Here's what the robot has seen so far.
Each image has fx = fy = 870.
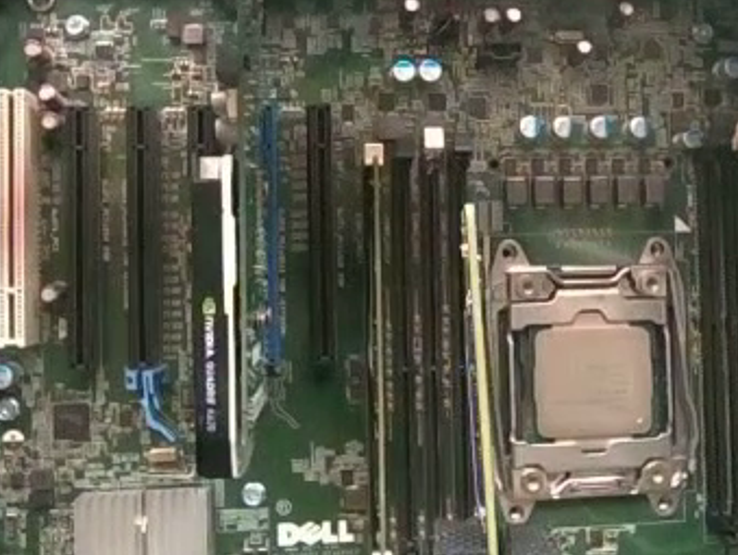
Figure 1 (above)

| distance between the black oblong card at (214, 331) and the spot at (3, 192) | 0.10 meters |
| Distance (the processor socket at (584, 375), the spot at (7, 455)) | 0.20 meters |
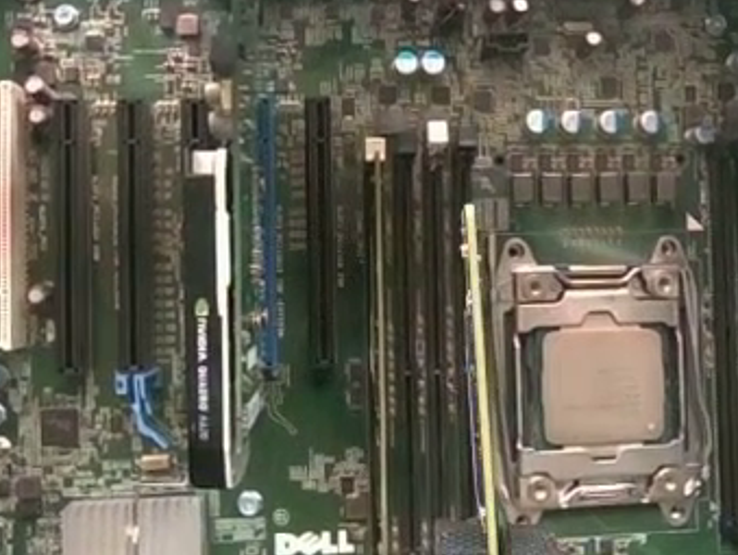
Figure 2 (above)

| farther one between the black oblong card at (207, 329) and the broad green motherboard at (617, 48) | The broad green motherboard |
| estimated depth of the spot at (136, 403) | 0.28 meters |
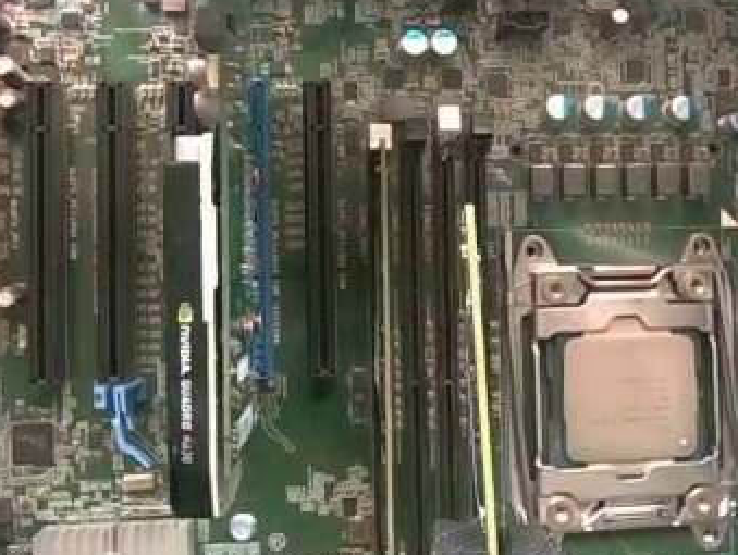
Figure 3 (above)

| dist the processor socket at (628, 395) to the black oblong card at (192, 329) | 0.14 meters |
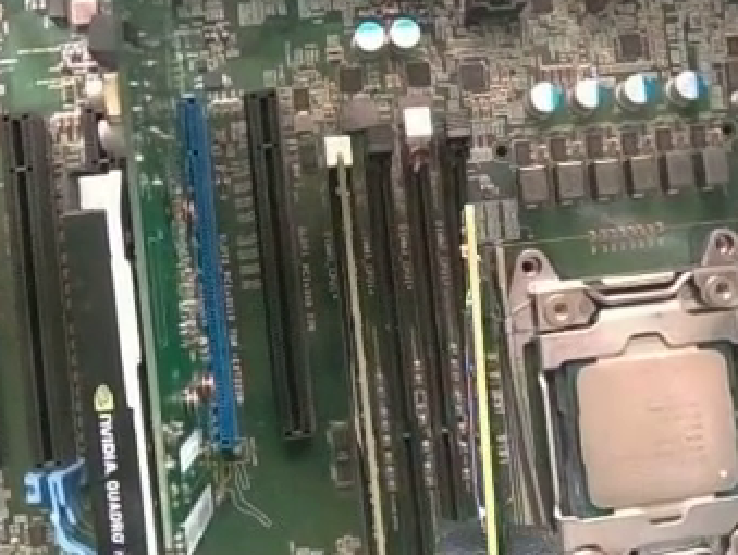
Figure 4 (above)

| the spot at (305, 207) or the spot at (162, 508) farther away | The spot at (305, 207) |
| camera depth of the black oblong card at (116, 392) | 0.16 meters |
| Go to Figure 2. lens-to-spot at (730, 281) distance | 0.30 meters |
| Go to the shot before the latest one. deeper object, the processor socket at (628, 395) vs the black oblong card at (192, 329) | The processor socket |
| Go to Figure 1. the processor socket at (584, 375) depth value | 0.31 meters |
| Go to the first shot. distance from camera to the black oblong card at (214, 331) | 0.24 meters |
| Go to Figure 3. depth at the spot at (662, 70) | 0.27 meters |
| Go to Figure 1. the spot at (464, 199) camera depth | 0.31 meters |
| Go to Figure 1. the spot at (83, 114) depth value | 0.30 meters |
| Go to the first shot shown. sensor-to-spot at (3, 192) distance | 0.29 meters |
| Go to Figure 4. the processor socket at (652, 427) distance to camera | 0.23 meters |
